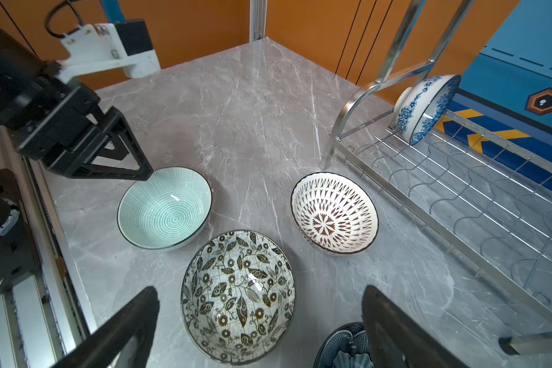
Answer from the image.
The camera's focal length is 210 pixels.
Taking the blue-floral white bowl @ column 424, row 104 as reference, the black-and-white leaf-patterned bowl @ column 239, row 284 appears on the left side in the photo.
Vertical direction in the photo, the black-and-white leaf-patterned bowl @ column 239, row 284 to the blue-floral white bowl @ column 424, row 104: up.
